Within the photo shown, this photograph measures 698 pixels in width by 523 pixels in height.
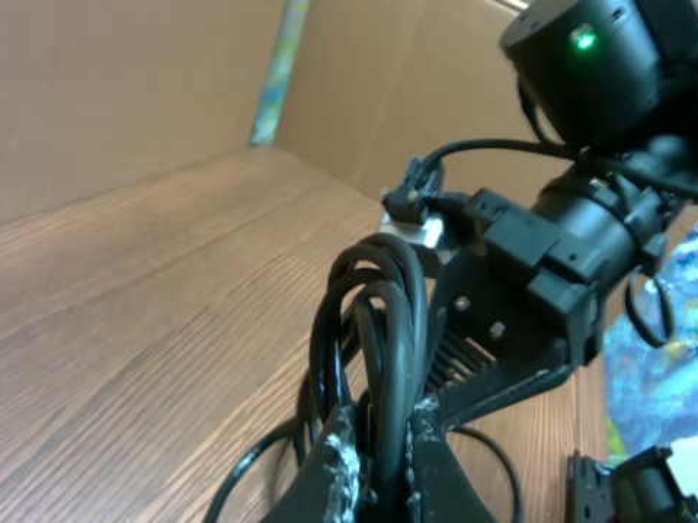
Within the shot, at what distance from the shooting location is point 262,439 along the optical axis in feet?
1.506

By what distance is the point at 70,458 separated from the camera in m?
0.413

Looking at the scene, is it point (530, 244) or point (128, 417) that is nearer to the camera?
point (530, 244)

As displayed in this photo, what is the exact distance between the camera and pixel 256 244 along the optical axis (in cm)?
73.8

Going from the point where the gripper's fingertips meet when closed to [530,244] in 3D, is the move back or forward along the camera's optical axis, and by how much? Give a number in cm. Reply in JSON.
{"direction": "forward", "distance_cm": 8.6}

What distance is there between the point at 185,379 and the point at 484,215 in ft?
1.343

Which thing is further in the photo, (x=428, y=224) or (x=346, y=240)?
(x=346, y=240)

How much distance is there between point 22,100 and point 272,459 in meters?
0.474

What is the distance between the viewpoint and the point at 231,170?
898 mm

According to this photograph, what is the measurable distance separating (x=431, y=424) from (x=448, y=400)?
123 millimetres

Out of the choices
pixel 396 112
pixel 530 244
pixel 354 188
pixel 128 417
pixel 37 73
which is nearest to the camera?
pixel 530 244

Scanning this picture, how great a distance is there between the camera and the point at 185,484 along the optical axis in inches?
16.62

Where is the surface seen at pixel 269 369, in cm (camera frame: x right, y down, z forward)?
(-8.9, 12.4, 55.2)

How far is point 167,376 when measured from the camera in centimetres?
50.3

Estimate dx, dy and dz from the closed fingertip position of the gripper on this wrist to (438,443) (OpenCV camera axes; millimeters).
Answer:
(6, -5, -21)

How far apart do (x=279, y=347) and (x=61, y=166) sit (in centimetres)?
36.7

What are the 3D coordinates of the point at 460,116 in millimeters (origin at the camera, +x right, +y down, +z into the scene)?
(205, -265, 851)

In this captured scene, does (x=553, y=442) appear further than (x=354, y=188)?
No

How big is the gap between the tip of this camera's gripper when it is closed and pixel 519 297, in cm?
11.8

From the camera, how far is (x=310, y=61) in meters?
0.946

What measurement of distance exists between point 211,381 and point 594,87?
0.455m

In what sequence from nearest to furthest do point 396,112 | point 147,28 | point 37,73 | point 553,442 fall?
1. point 37,73
2. point 553,442
3. point 147,28
4. point 396,112

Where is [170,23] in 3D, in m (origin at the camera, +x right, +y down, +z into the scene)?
(-0.242, -0.326, 0.668)

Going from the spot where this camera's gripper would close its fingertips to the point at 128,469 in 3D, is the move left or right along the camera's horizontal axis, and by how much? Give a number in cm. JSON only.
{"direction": "left", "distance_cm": 19.4}

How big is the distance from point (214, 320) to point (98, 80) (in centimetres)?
33.4

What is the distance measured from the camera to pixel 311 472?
66mm

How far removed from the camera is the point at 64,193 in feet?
2.169
